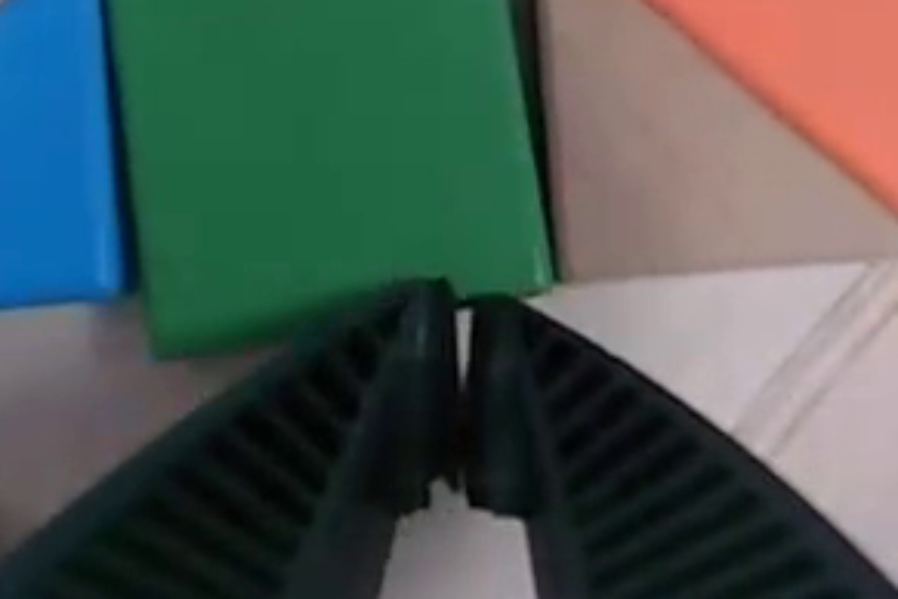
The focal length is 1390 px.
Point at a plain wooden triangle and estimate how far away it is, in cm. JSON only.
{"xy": [680, 177], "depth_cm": 12.4}
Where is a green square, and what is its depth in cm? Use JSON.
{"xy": [322, 100], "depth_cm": 12.1}
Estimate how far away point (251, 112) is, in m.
0.12
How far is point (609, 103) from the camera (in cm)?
12.4
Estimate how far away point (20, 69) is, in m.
0.12
